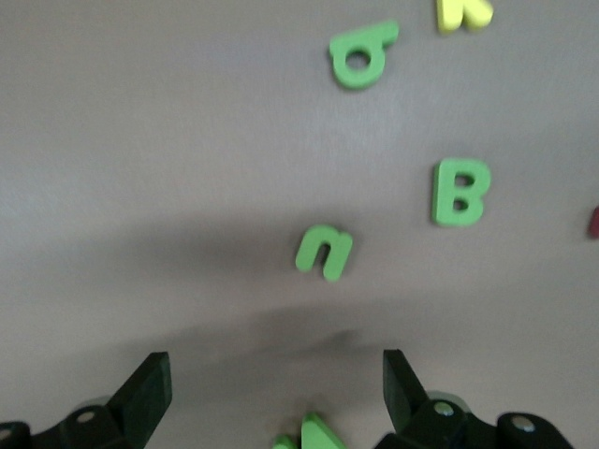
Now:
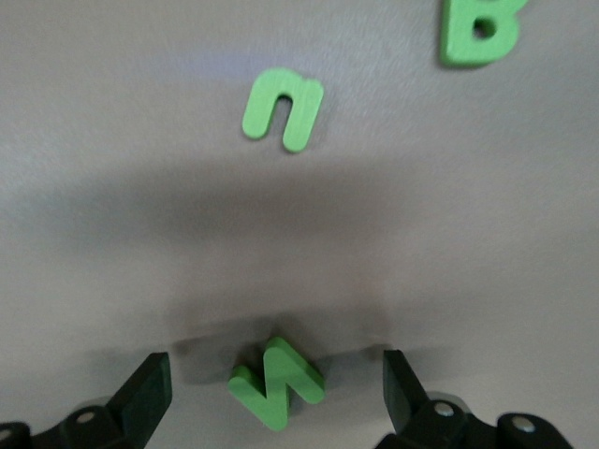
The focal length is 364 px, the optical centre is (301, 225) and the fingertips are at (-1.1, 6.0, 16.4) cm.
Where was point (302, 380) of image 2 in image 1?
out of view
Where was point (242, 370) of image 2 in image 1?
[285, 440]
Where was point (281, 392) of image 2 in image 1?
out of view
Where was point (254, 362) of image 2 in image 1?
[294, 434]
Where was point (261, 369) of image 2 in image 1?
[299, 440]
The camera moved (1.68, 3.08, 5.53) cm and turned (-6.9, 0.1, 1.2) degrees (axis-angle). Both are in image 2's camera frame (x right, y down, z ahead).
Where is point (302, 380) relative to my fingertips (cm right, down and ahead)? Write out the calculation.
Match in image 1: out of view, so can't triangulate
Estimated depth ≈ 14.4 cm
Right of the camera = (x − centre x) × depth ÷ focal length = (302 − 301) × 14.4 ÷ 364 = 0.0 cm
Down from the camera = (y − centre y) × depth ÷ focal length = (380 − 225) × 14.4 ÷ 364 = 6.1 cm
From the fingertips = (right, down, depth) − fingertips = (0.0, 6.1, 14.4) − (-1.1, 6.0, 16.4) = (1.1, 0.1, -2.0) cm
Would closing now pinch that exact spot? yes
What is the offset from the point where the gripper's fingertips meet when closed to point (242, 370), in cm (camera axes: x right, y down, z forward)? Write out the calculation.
Match in image 1: (285, 440)
Lens distortion: small
Without the rotation = (285, 440) rotated by (6.9, -0.1, -1.2) degrees = (289, 385)
Disparity in x = 289 − 242 = 47 px
Pixels from centre = 289 − 301 = -12 px
Depth = (focal length × move right − pixels from centre × move ahead) ÷ disparity = (364 × 1.68 − (-12) × 5.53) ÷ 47 = (611.52 − (-66.36)) ÷ 47 = 677.88 ÷ 47 = 14.4 cm
Right of the camera = (x − centre x) × depth ÷ focal length = (242 − 301) × 14.4 ÷ 364 = -2.3 cm
Down from the camera = (y − centre y) × depth ÷ focal length = (370 − 225) × 14.4 ÷ 364 = 5.7 cm
From the fingertips = (right, down, depth) − fingertips = (-2.3, 5.7, 14.4) − (-1.1, 6.0, 16.4) = (-1.2, -0.3, -2.0) cm
Would closing now pinch that exact spot? yes
